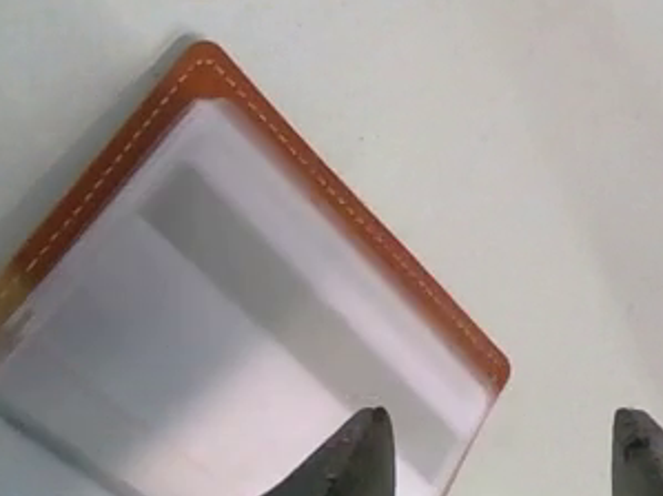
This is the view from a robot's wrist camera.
How far away from the viewer does point (446, 116) sit?
Answer: 229 millimeters or so.
Determine whether point (282, 242) is positioned at a distance of less than 100 millimeters from the camera.
Answer: nope
Distance from camera to point (482, 353) minus distance to point (32, 393): what is it?
Answer: 61 millimeters behind.
camera to point (16, 176) distance pls
Answer: That's 165 millimeters.
